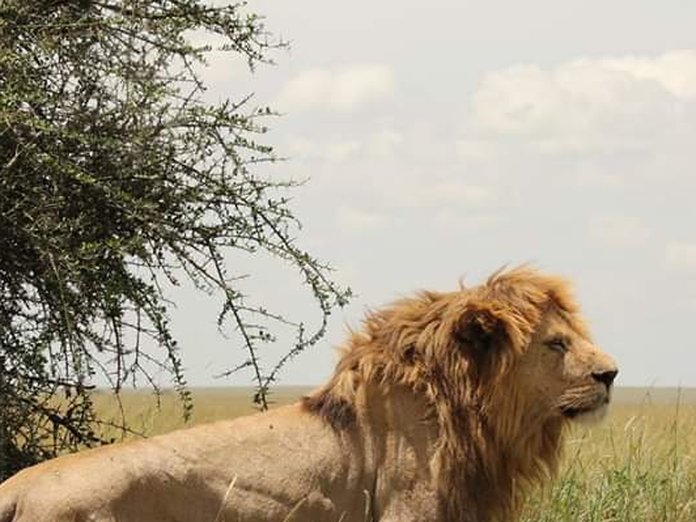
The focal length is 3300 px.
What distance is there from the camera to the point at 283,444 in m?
11.1

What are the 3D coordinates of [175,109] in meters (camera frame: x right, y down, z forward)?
(-0.78, -0.68, 14.91)

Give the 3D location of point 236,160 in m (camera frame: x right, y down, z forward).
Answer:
(-0.51, -0.46, 14.96)

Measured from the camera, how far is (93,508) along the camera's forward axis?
9.72 metres

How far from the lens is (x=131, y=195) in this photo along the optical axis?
14439 millimetres

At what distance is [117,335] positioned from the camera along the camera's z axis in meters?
14.6

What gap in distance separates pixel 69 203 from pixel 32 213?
0.48 m

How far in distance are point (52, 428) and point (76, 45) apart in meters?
1.78

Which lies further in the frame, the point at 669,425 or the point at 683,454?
the point at 669,425

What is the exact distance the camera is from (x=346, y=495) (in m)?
11.4

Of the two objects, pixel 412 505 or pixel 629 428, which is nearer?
pixel 412 505

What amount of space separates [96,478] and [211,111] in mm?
5190

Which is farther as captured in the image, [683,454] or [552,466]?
[683,454]

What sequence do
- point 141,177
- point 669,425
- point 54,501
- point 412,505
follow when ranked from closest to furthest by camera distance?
point 54,501
point 412,505
point 141,177
point 669,425

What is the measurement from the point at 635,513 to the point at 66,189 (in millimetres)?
4626

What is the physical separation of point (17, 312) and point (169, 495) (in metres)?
4.18

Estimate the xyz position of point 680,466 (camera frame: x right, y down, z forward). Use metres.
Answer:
(1.99, 1.23, 19.71)

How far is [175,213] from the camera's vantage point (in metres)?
14.9

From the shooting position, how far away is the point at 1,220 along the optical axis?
13650 mm

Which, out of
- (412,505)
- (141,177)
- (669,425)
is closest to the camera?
(412,505)

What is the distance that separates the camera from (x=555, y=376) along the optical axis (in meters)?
12.2

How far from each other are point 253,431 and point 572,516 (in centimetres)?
648

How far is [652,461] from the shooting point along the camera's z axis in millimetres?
19903
